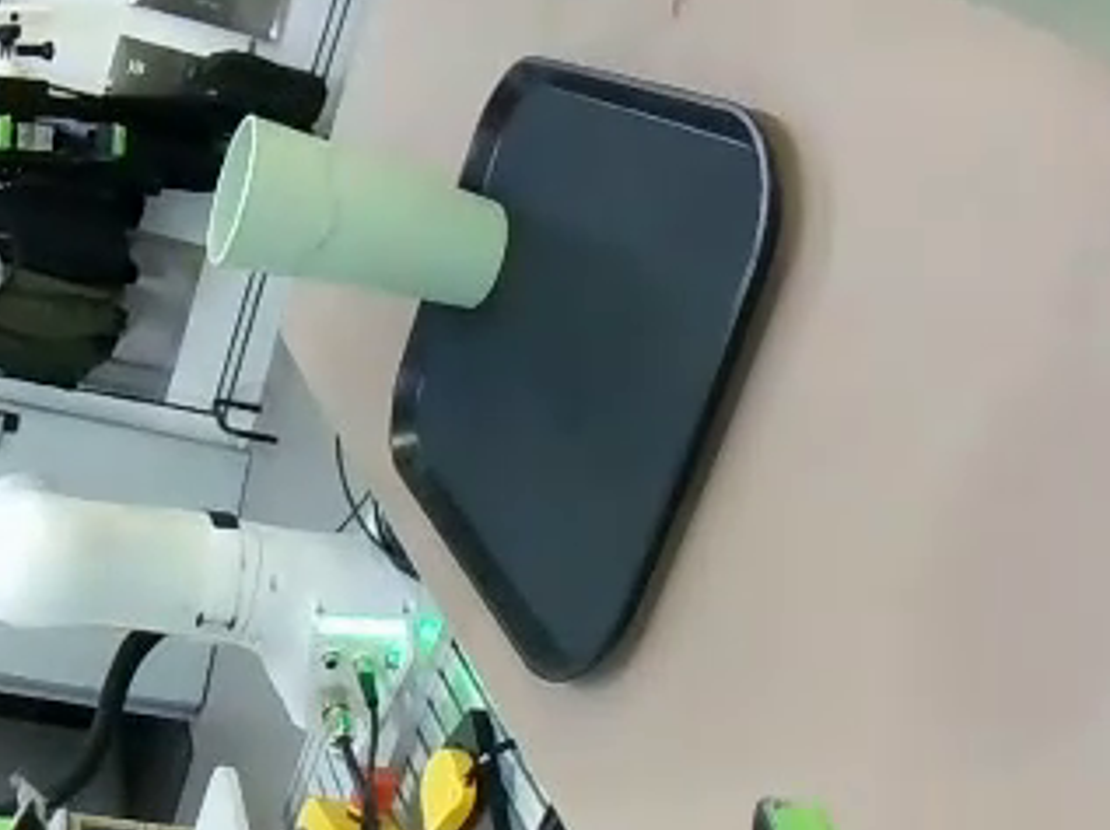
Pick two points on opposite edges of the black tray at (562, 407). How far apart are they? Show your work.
Actual span ≈ 26.5 cm
Edges: (495, 614), (660, 90)
Span in the image = √((660 - 495)² + (614 - 90)²) = 549 px
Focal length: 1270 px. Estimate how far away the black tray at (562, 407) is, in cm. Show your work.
Distance from the camera = focal length · actual span / span in the image = 1270 · 26.5 / 549 = 61.3 cm
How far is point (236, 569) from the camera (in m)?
1.05
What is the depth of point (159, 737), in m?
5.30
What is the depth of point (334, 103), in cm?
429.4
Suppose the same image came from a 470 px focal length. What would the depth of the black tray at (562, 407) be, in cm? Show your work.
Distance from the camera = focal length · actual span / span in the image = 470 · 26.5 / 549 = 22.7 cm
